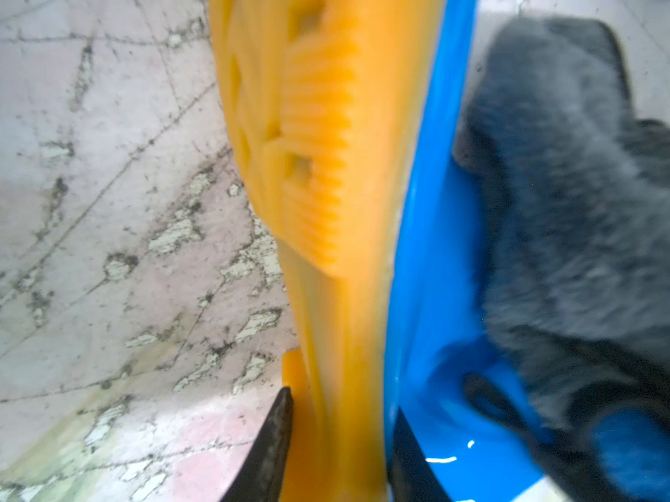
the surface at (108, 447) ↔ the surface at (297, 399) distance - 7.7 centimeters.
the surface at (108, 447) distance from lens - 10.7 centimeters.
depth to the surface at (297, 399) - 9.3 centimeters.
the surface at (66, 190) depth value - 8.9 centimeters.
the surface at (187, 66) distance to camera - 9.2 centimeters.
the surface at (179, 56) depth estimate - 9.1 centimeters.
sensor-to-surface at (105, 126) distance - 8.9 centimeters.
